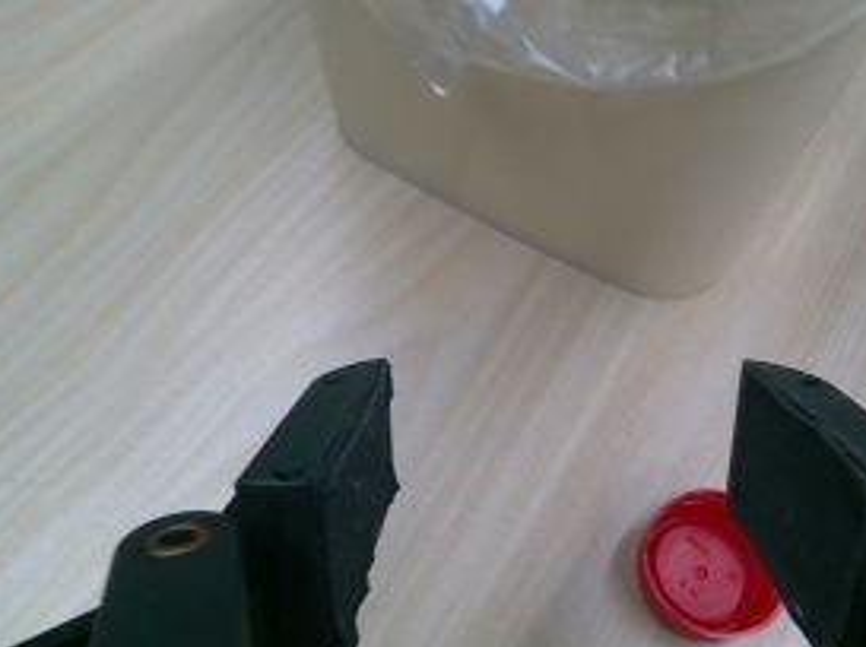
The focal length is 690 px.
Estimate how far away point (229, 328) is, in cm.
19.0
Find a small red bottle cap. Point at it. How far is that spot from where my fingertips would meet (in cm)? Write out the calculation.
Where the fingertips would meet: pixel (566, 426), depth ≈ 11.4 cm
Small red bottle cap: pixel (712, 594), depth ≈ 15.8 cm
Ahead = object depth - fingertip depth = 15.8 - 11.4 = 4.4 cm
Right of the fingertips ≈ 3.7 cm
Down from the fingertips ≈ 4.2 cm
Total distance = √(ahead² + right² + down²) = √(4.4² + 3.7² + 4.2²) = 7.1 cm
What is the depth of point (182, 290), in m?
0.195
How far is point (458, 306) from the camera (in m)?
0.198
